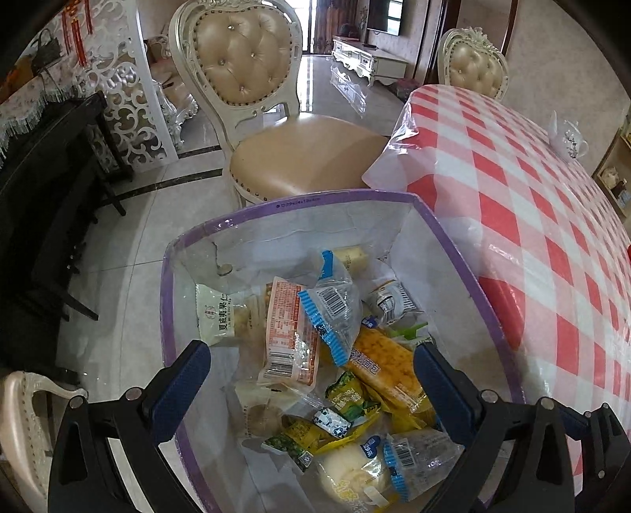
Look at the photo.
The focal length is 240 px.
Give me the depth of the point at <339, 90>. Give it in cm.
Roughly 223 cm from the viewpoint.

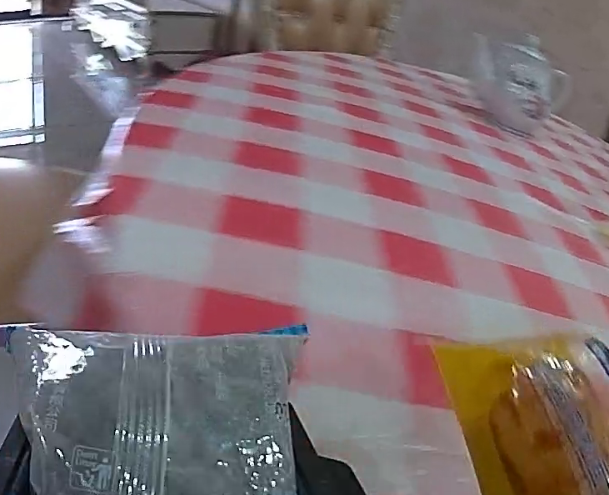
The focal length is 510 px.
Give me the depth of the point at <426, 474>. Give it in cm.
Roughly 21 cm from the viewpoint.

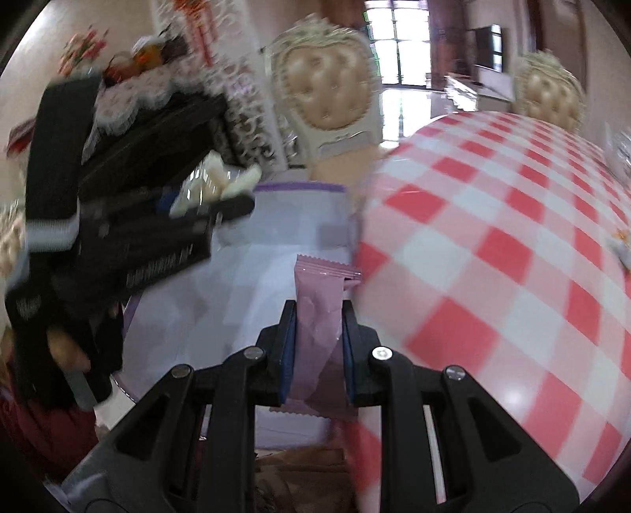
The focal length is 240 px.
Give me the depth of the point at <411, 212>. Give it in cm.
Roughly 23 cm from the viewpoint.

